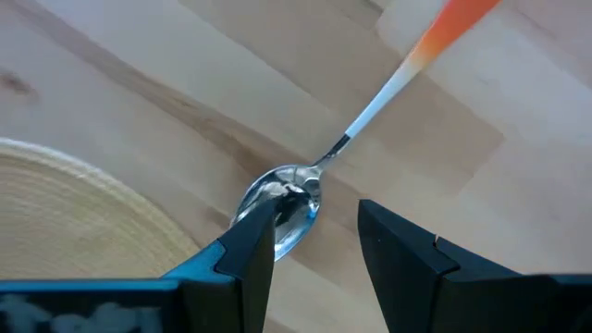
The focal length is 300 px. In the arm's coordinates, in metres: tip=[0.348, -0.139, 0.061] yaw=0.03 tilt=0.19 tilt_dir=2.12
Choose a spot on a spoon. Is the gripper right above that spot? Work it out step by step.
Spoon: pixel (288, 203)
Where the gripper would land: (323, 175)
Offset right in the picture ≈ -0.018 m
Offset up in the picture ≈ -0.015 m
Picture right, in the arm's axes = (cos(yaw), sin(yaw)) = (cos(0.03), sin(0.03)) = (1.000, 0.030)
Picture up, in the arm's axes = (-sin(yaw), cos(yaw)) = (-0.030, 1.000)
Move = offset right × picture right + offset up × picture up = -0.018 × (1.000, 0.030) + (-0.015) × (-0.030, 1.000) = (-0.018, -0.016) m
Goal = tip + move = (0.348, -0.139) + (-0.018, -0.016) = (0.330, -0.155) m
Distance to move = √((-0.018)² + (-0.016)²) = 0.024 m
Lined up (within 0.02 m)? 0.024 ≥ 0.02, so no
